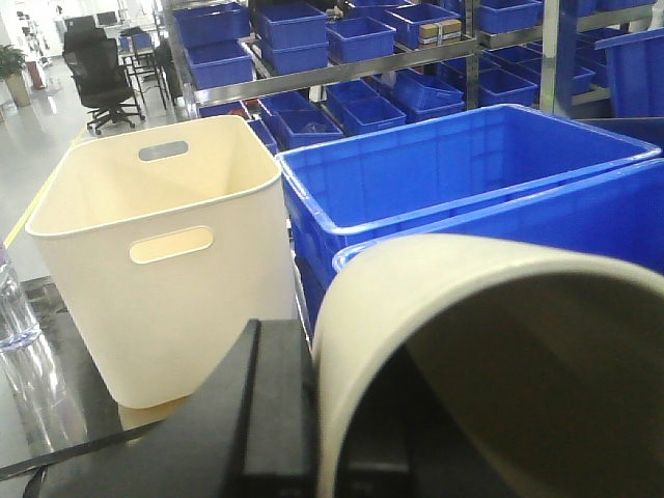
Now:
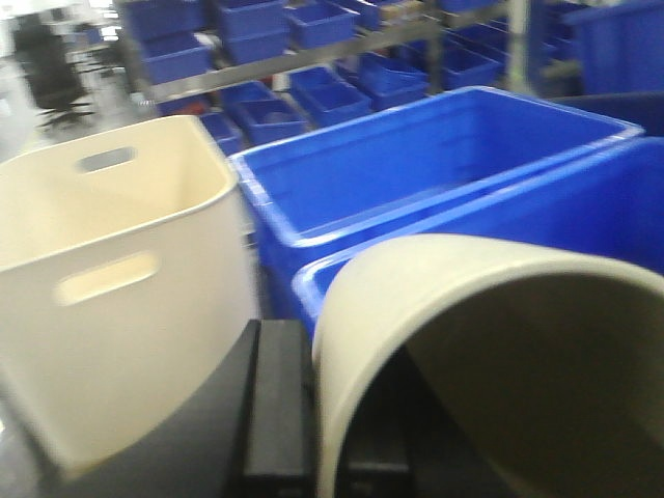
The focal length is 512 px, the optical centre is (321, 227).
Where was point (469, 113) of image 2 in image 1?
[500, 128]
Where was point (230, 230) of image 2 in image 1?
[275, 215]
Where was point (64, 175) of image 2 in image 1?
[125, 163]
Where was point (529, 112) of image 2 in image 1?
[557, 129]
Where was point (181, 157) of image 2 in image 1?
[229, 153]
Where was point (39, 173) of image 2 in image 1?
[103, 159]
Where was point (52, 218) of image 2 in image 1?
[111, 200]
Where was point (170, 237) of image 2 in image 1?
[224, 215]
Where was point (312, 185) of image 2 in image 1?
[347, 186]
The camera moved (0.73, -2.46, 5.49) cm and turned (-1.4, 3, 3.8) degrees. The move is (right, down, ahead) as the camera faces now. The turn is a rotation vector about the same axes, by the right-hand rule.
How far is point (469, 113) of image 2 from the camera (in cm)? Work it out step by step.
In image 1: (500, 128)
Lens distortion: small
Corrected for the turn = (500, 128) rotated by (1.4, -3, -3.8) degrees = (464, 106)
Parallax in y = 106 - 113 = -7 px, too small to triangulate
Estimated depth ~ 83.4 cm
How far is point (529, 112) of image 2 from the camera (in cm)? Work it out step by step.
In image 1: (557, 129)
Lens distortion: small
Corrected for the turn = (557, 129) rotated by (1.4, -3, -3.8) degrees = (519, 104)
Parallax in x = 519 - 529 = -10 px
Pixels from centre = 519 - 321 = 198 px
Depth = (focal length * move right - pixels from centre * move ahead) / parallax = (512 * 0.73 - 198 * 5.49) / (-10) = (373.76 - 1087.02) / (-10) = -713.26 / (-10) = 71.3 cm
